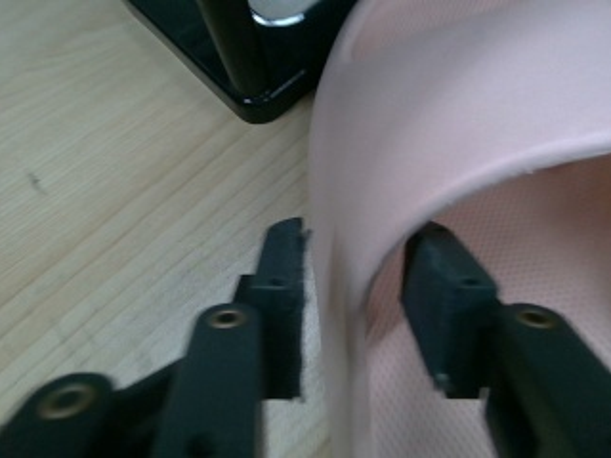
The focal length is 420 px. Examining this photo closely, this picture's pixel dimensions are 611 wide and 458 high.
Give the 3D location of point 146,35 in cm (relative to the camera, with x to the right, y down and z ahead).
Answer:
(-8.2, -9.9, 21.2)

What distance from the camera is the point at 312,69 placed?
178mm

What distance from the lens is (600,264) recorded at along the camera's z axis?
13.0 centimetres

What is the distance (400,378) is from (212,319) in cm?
7.3

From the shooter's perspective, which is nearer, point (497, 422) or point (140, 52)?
point (497, 422)

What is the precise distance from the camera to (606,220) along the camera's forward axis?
13.3 centimetres

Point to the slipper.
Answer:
(527, 123)

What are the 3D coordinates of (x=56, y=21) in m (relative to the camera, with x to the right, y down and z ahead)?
(-0.135, -0.112, 0.225)

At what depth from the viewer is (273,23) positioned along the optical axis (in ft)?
0.612

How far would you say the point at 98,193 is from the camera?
0.595ft

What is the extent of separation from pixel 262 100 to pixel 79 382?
13.9 cm

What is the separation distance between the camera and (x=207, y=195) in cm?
17.4

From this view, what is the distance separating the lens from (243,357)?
61 millimetres

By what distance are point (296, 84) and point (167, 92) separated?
2.56 inches

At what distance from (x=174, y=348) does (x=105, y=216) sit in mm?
66

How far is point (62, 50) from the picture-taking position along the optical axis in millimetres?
216

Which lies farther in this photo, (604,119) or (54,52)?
(54,52)

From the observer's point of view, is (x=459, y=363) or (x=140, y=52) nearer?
(x=459, y=363)
